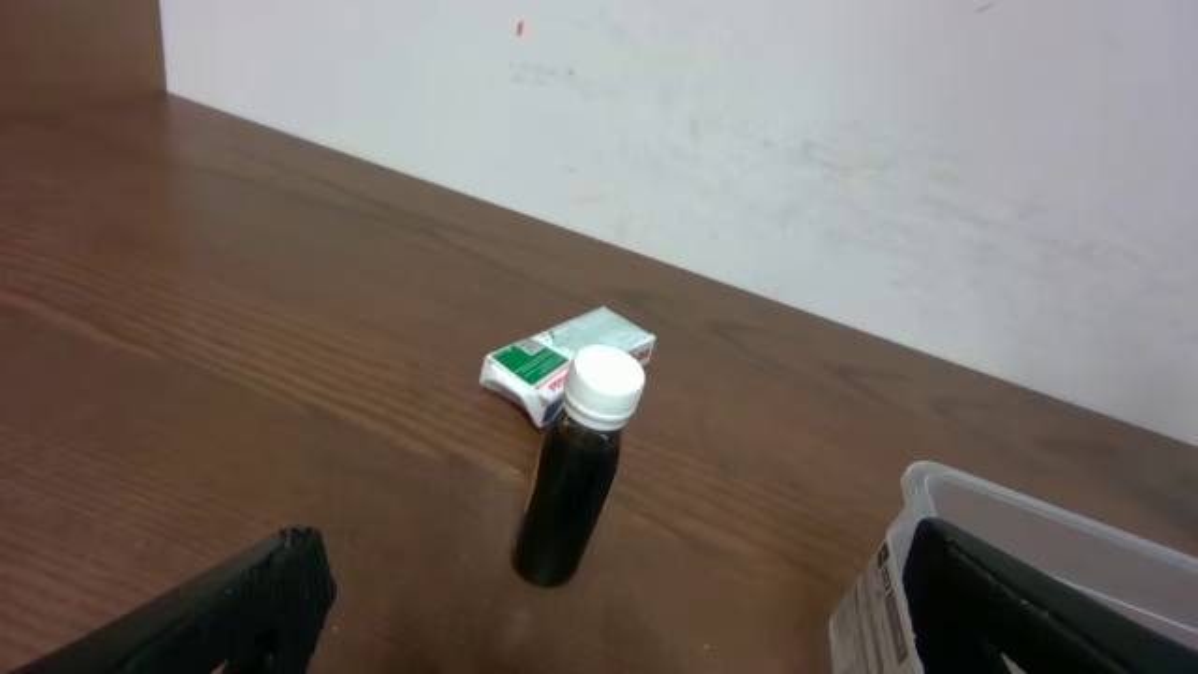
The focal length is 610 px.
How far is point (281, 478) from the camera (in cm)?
28.6
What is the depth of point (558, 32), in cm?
53.6
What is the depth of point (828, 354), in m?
0.553
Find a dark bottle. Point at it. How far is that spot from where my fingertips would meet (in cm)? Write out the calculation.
Where the fingertips would meet: at (597, 553), depth ≈ 9.5 cm
Dark bottle: at (605, 380), depth ≈ 23.1 cm
Ahead = object depth − fingertip depth = 23.1 − 9.5 = 13.6 cm
Right of the fingertips ≈ 0.2 cm
Down from the fingertips ≈ -1.8 cm
Distance = √(ahead² + right² + down²) = √(13.6² + 0.2² + (-1.8)²) = 13.7 cm
